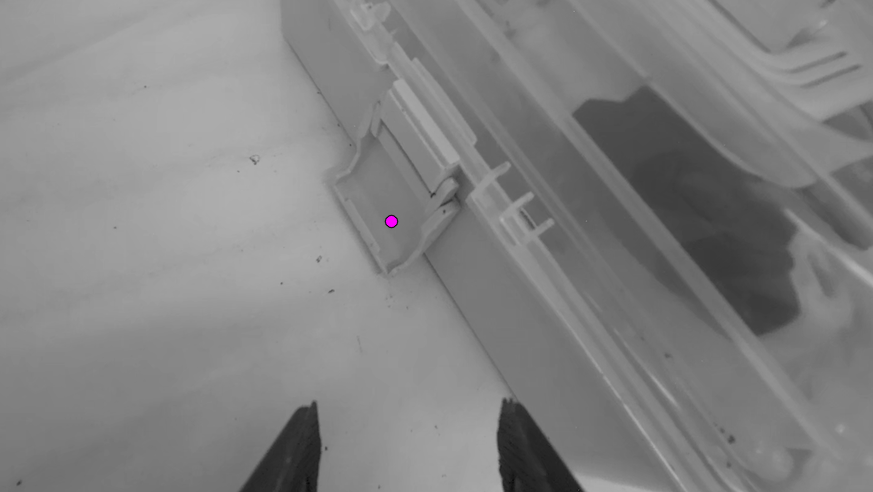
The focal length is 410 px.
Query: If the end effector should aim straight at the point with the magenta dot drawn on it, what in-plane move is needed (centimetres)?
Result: Left 0.7 cm / up 0.2 cm
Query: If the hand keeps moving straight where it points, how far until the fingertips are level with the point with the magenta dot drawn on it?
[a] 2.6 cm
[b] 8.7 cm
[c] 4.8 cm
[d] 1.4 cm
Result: [b]
